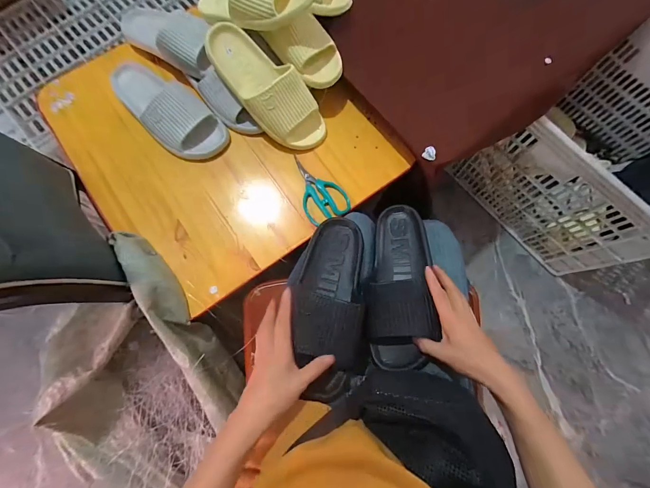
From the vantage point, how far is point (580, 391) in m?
0.989

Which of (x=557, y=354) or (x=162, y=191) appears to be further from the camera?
(x=557, y=354)

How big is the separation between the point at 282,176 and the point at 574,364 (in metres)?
1.106

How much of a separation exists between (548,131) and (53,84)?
1139 mm

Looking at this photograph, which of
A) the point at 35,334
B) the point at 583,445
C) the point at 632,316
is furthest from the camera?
the point at 35,334

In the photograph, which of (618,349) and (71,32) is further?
(618,349)

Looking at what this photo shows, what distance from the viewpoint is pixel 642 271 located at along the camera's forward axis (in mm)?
1068

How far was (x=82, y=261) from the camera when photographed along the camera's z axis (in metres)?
0.444

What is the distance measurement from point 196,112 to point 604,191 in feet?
3.115

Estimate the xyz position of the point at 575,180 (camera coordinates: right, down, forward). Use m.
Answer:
(0.635, -0.162, 0.790)

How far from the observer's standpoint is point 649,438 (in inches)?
38.04

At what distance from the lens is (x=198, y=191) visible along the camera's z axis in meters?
0.608

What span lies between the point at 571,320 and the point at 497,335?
26.5 centimetres

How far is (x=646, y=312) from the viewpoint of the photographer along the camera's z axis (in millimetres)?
1057

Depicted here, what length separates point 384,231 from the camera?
55.4 centimetres

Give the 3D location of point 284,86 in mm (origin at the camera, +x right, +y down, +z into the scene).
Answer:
(-73, -284, 560)

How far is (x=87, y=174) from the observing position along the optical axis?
0.614m

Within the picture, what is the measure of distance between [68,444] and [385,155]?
41.03 inches

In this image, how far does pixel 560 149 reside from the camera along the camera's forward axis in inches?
30.13

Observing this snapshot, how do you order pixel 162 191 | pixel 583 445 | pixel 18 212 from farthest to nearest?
pixel 583 445 → pixel 162 191 → pixel 18 212

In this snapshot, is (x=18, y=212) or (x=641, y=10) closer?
(x=18, y=212)

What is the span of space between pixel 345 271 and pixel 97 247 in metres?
0.390

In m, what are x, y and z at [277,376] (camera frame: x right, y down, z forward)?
(-0.058, 0.161, 0.378)
